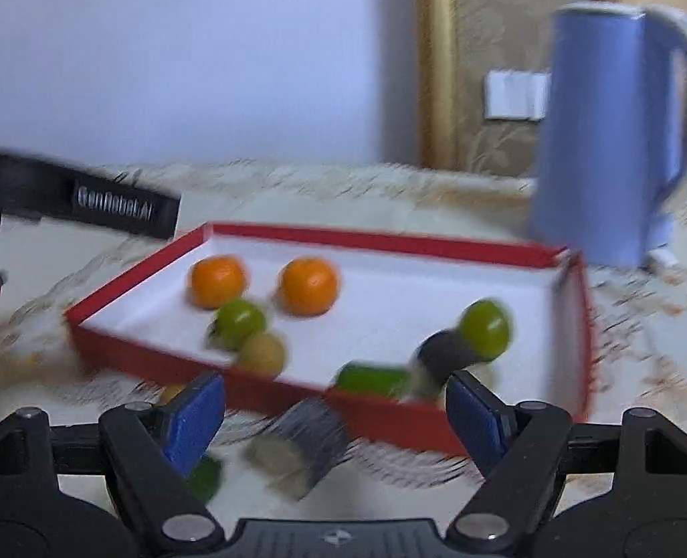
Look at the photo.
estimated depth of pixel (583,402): 20 centimeters
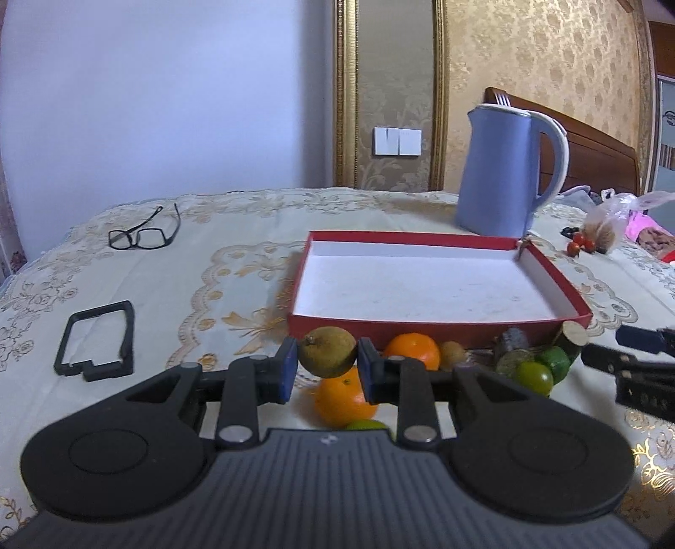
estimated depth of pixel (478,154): 47 centimeters
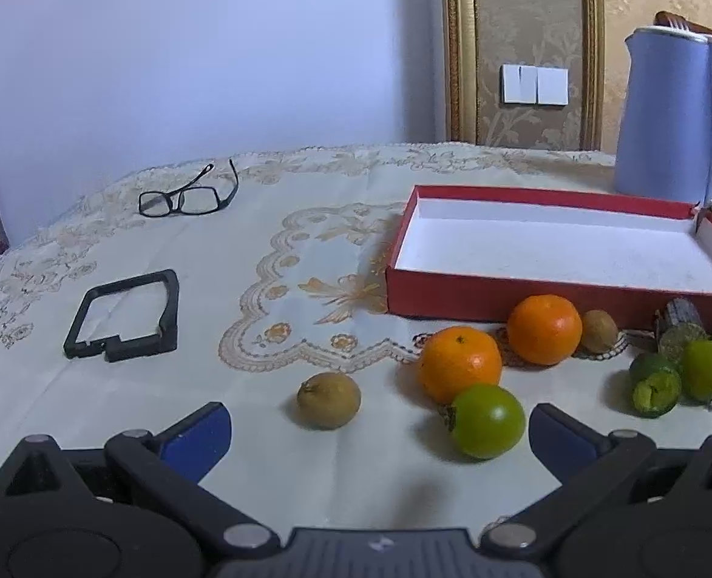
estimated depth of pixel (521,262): 35 centimeters
